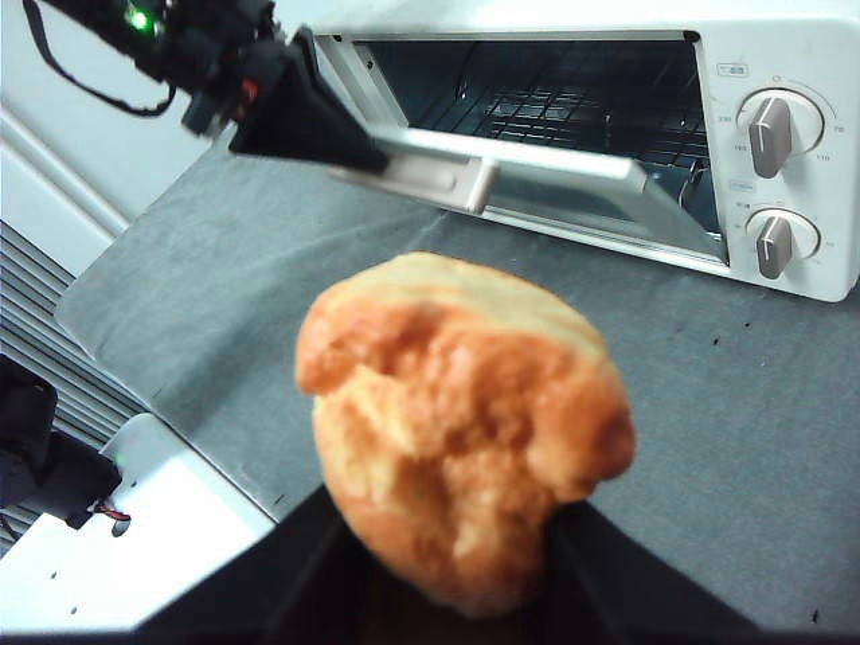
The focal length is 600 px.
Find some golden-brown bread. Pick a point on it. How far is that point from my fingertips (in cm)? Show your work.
Where the fingertips would meet: at (445, 466), depth ~ 12.3 cm
Golden-brown bread: at (458, 415), depth ~ 7.9 cm
Ahead = object depth - fingertip depth = 7.9 - 12.3 = -4.4 cm
Right of the fingertips ~ 0.1 cm
Down from the fingertips ~ -1.7 cm
Straight-line distance = sqrt(ahead**2 + right**2 + down**2) = sqrt((-4.4)**2 + 0.1**2 + (-1.7)**2) = 4.7 cm
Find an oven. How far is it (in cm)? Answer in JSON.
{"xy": [793, 55], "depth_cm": 24.3}
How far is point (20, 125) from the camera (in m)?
1.304
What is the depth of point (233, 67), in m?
0.344
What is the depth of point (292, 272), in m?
0.626
